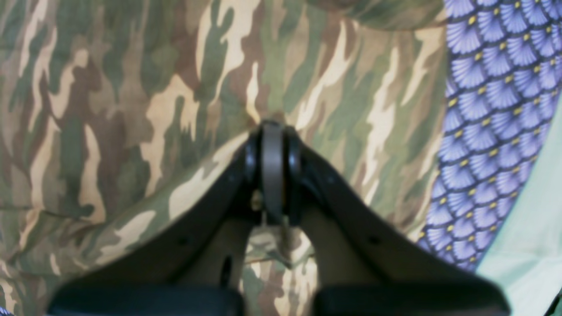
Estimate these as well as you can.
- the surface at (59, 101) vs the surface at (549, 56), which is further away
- the surface at (549, 56)
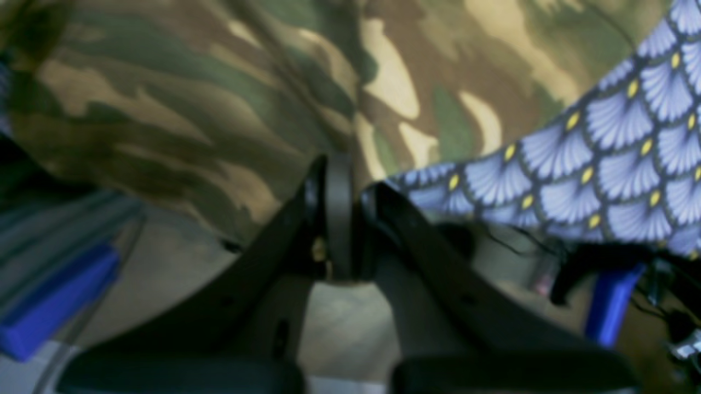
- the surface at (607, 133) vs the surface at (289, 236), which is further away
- the surface at (607, 133)
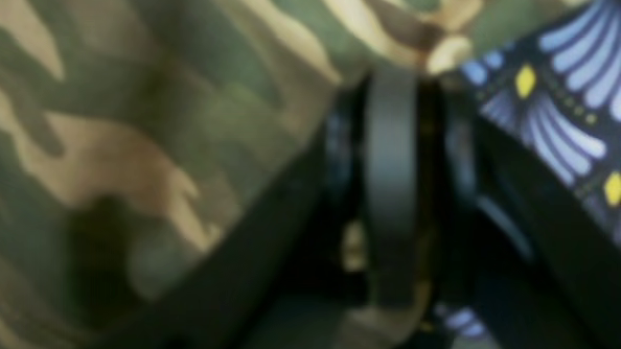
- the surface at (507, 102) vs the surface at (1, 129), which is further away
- the surface at (1, 129)
